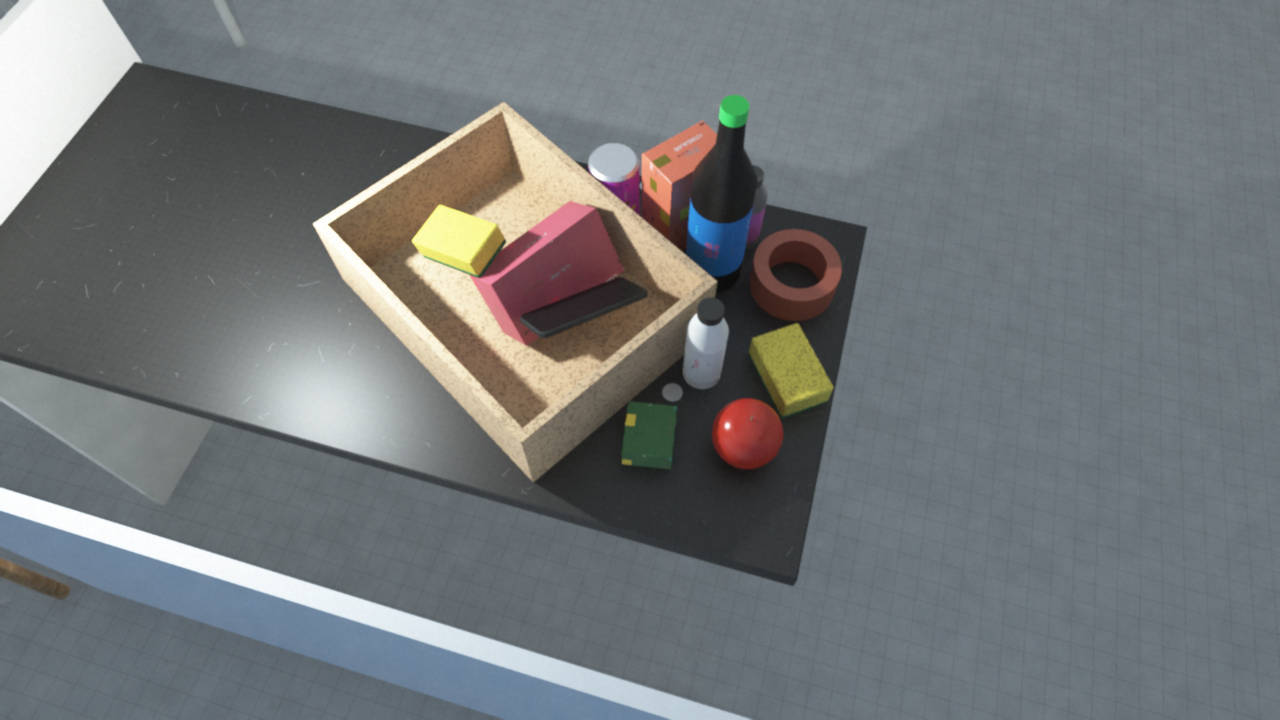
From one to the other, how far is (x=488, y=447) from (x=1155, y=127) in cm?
204.2

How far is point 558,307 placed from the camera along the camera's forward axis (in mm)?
1027

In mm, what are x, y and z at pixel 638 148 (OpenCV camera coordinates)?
(-4, -539, 2137)

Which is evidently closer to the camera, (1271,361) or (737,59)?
(1271,361)

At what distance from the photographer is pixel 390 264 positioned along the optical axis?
1143 mm

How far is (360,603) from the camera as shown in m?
0.798

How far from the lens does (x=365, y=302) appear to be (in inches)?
43.87

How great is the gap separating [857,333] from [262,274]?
1244 millimetres

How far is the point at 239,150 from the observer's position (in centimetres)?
124.5

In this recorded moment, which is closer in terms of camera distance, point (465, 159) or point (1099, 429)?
point (465, 159)

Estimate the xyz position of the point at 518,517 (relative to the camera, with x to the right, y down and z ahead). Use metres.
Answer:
(-0.242, 0.314, 1.670)

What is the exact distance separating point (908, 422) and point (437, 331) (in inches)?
42.80

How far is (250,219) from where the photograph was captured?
46.58 inches

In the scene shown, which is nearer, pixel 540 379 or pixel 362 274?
pixel 362 274

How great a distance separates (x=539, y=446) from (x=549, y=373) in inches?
5.93

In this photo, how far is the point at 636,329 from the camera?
1095mm

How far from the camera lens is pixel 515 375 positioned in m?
1.062
